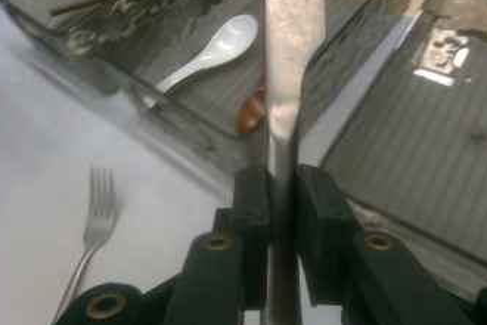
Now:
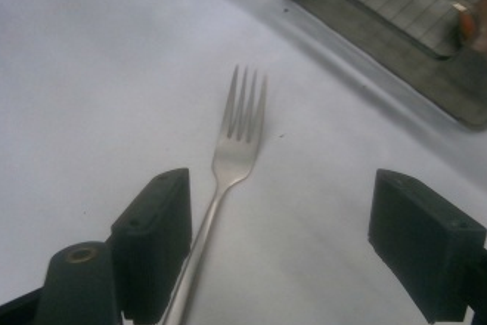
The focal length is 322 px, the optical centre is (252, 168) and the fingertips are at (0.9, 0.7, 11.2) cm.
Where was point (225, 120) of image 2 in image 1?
[90, 205]
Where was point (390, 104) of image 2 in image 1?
[203, 178]
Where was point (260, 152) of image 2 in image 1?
[117, 222]
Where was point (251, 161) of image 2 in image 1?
[110, 229]
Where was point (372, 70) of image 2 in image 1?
[192, 156]
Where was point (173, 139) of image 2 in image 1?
[57, 222]
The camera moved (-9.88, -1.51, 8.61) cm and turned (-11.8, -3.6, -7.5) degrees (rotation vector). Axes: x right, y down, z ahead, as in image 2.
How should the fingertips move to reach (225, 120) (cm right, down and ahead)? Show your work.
Match in image 1: (90, 205)
Lens distortion: small
Corrected for the turn = (90, 205) rotated by (11.8, 3.6, 7.5) degrees = (115, 119)
Shift in x = 115 - 225 = -110 px
Pixels from centre = 115 - 252 = -137 px
Depth = (focal length · move right - pixels from centre · move ahead) / shift = (322 · (-9.88) - (-137) · 8.61) / (-110) = (-3181.36 - (-1179.57)) / (-110) = -2001.79 / (-110) = 18.2 cm
Right of the camera = (x - centre x) · depth / focal length = (225 - 252) · 18.2 / 322 = -1.5 cm
Down from the camera = (y - centre y) · depth / focal length = (120 - 168) · 18.2 / 322 = -2.7 cm
From the fingertips = (right, down, depth) - fingertips = (-1.5, -2.7, 18.2) - (0.9, 0.7, 11.2) = (-2.4, -3.4, 7.0) cm
Would closing now pinch that exact spot? no
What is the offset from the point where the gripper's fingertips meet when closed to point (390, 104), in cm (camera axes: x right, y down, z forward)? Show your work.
Match in image 1: (203, 178)
Lens distortion: small
Corrected for the turn = (203, 178) rotated by (11.8, 3.6, 7.5) degrees = (226, 106)
Shift in x = 226 - 390 = -164 px
Pixels from centre = 226 - 252 = -26 px
Depth = (focal length · move right - pixels from centre · move ahead) / shift = (322 · (-9.88) - (-26) · 8.61) / (-164) = (-3181.36 - (-223.86)) / (-164) = -2957.5 / (-164) = 18.0 cm
Right of the camera = (x - centre x) · depth / focal length = (390 - 252) · 18.0 / 322 = 7.7 cm
Down from the camera = (y - centre y) · depth / focal length = (104 - 168) · 18.0 / 322 = -3.6 cm
From the fingertips = (right, down, depth) - fingertips = (7.7, -3.6, 18.0) - (0.9, 0.7, 11.2) = (6.8, -4.3, 6.8) cm
Would closing now pinch that exact spot? no
